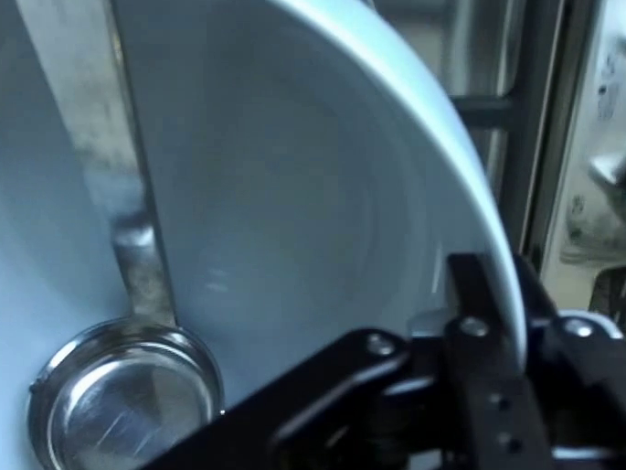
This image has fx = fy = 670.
Question: Taking the spot at (x=380, y=390) as the reference, how far behind it is the spot at (x=585, y=307) in depth?
Answer: 25.3cm

Question: Taking the spot at (x=45, y=166) as the reference, how far behind it is the spot at (x=467, y=65) in depth?
Answer: 10.4cm

Question: Taking the spot at (x=24, y=150) as the reference, how far behind it is the spot at (x=258, y=358) in depth?
Answer: 3.6cm

Question: Report the point-to-point distance between the spot at (x=258, y=358) and the spot at (x=585, y=307).
Answer: 21.8cm

Question: Work out how far the spot at (x=344, y=163) is from the camera's viewpoint.
Answer: 19.4cm

